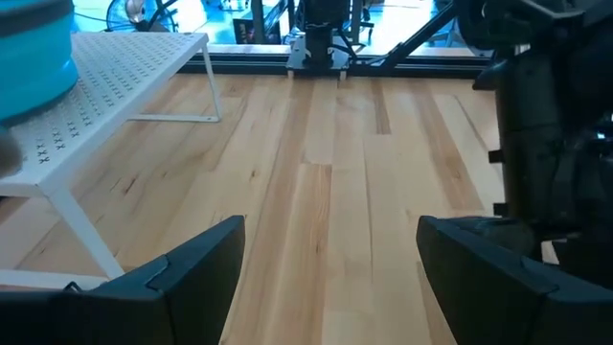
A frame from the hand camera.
closer to viewer the point at x=153, y=175 vs the point at x=320, y=275 = The point at x=320, y=275.
the point at x=520, y=200 camera depth = 20.6 centimetres.
measured depth of the point at x=113, y=159 = 43.9 centimetres.
further back: the point at x=36, y=172 or the point at x=378, y=52 = The point at x=378, y=52.
the point at x=378, y=52 to the point at x=520, y=200 straight line = 54.3 centimetres.
the point at x=64, y=33 camera depth = 26.8 centimetres.
